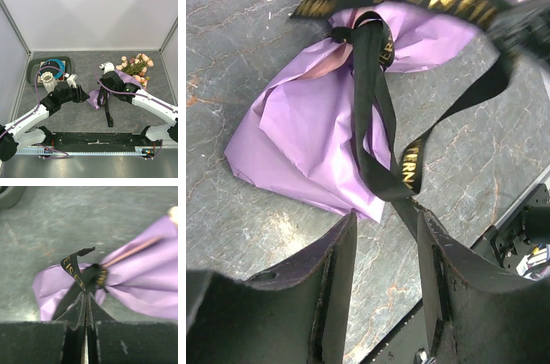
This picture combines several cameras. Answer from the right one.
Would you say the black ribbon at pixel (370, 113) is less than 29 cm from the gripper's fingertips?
Yes.

